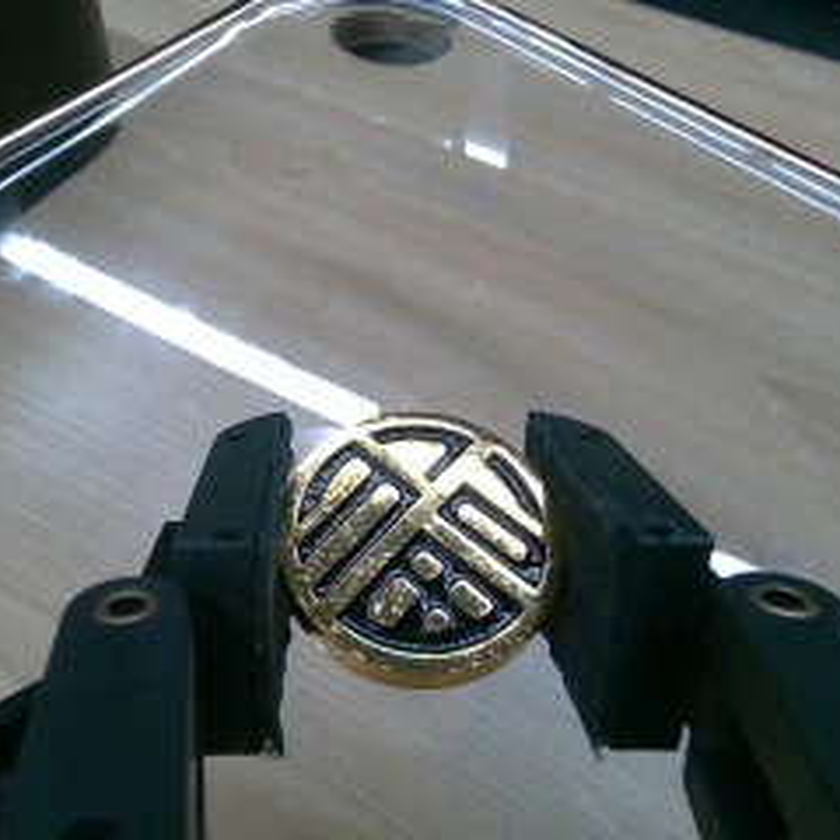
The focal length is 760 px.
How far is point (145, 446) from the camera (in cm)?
19.0
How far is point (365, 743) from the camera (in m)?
0.153
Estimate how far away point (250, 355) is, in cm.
20.9
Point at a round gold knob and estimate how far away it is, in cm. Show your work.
Pixel: (418, 540)
Endpoints: (420, 414), (420, 684)
Size in the image = 684 − 414 = 270 px
Actual size ≈ 3.1 cm
Distance from the camera = focal length × actual size / size in the image = 760 × 3.1 / 270 = 8.7 cm
